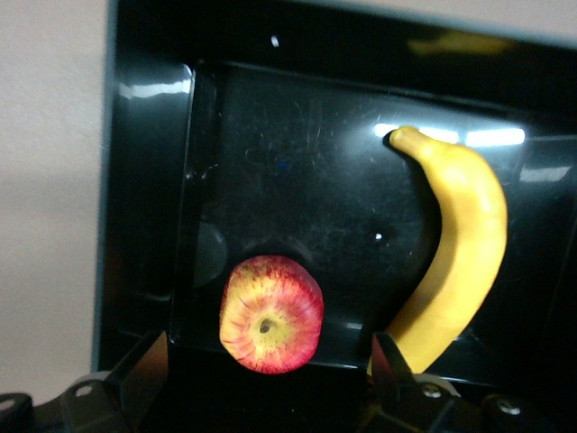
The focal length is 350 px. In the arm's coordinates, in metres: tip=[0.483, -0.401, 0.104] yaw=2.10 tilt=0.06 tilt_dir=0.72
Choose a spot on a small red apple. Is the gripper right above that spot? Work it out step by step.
Small red apple: at (271, 314)
Spot straight below the gripper: (272, 315)
Gap right in the image ≈ -0.001 m
Gap up in the image ≈ 0.001 m
Image right, in the arm's axes = (cos(yaw), sin(yaw)) = (cos(2.10), sin(2.10)) = (-0.505, 0.863)
Image up, in the arm's axes = (-sin(yaw), cos(yaw)) = (-0.863, -0.505)
Move = gap right * image right + gap up * image up = -0.001 * (-0.505, 0.863) + 0.001 * (-0.863, -0.505) = (0.000, -0.001) m
New position = tip + move = (0.483, -0.401) + (0.000, -0.001) = (0.483, -0.402) m
Length of the move = sqrt(0.000^2 + (-0.001)^2) = 0.001 m
Lined up (within 0.02 m)? 0.001 < 0.02, so yes
